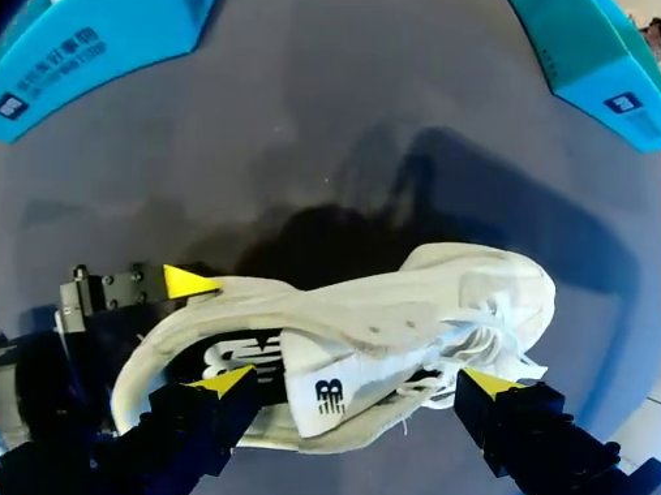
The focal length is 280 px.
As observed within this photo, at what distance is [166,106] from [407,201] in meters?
0.224

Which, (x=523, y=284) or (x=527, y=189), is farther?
(x=527, y=189)

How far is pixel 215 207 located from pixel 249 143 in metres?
0.054

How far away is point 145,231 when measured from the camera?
18.4 centimetres

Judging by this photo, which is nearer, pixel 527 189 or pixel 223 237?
pixel 223 237

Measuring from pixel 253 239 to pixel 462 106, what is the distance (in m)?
0.216

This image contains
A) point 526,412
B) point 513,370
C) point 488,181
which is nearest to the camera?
point 526,412

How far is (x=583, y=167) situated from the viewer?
0.226 m

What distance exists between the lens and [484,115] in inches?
8.33

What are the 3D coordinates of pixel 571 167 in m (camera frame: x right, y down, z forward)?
(0.282, -0.106, 0.223)

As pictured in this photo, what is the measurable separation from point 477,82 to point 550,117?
0.113 m

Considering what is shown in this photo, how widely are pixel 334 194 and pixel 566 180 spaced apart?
268 millimetres

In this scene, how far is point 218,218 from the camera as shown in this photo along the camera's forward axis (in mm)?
190

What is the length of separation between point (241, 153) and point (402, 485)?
346 millimetres

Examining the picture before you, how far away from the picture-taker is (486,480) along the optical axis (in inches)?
8.19

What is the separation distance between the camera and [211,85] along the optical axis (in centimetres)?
19.1

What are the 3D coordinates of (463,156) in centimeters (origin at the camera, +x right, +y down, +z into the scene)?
(11.2, -8.1, 20.8)

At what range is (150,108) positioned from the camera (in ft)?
0.608

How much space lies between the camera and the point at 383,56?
0.204m

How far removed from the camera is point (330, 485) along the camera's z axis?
191mm

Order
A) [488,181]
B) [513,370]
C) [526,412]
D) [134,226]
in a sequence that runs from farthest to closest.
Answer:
[488,181]
[134,226]
[513,370]
[526,412]

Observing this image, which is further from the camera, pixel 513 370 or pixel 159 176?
pixel 159 176

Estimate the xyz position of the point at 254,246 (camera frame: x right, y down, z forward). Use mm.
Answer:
(-54, -1, 192)
